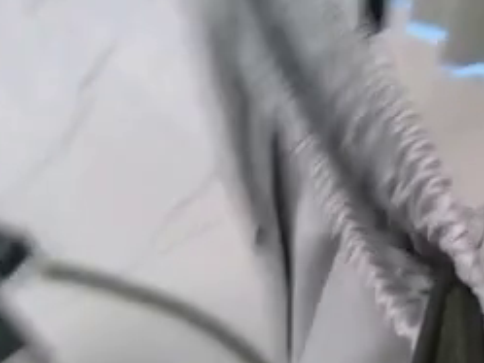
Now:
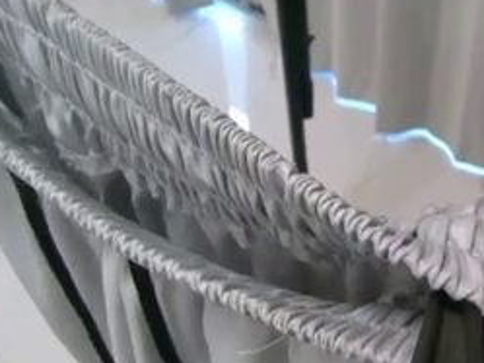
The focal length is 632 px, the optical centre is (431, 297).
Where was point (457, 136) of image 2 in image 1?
out of view
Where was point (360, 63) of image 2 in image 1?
out of view
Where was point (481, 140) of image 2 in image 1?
out of view
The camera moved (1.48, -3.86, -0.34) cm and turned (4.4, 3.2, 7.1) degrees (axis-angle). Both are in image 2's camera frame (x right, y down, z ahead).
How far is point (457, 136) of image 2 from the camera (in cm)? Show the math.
Same point in image 1: out of view, so can't triangulate
Depth by eye ≈ 165.5 cm
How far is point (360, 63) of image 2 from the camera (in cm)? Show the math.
Same point in image 1: out of view, so can't triangulate
Depth by eye ≈ 174.4 cm
